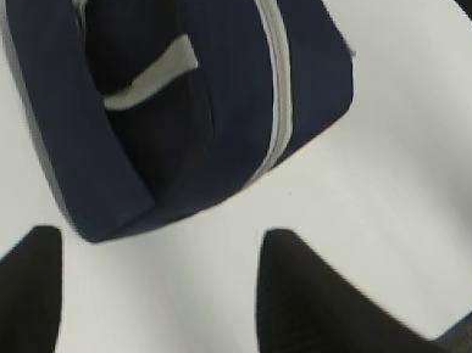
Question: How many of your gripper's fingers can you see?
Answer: Two fingers.

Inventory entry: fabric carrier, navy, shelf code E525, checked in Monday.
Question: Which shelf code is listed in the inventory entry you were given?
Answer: The shelf code listed is E525.

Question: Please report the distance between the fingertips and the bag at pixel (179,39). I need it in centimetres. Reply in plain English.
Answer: 22.5 centimeters, roughly.

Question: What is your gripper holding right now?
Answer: My gripper isn't holding anything; its fingers are open and empty.

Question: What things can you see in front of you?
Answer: I can see a dark blue fabric bag with a light grey stripe on a white surface, along with my dark gripper fingers.

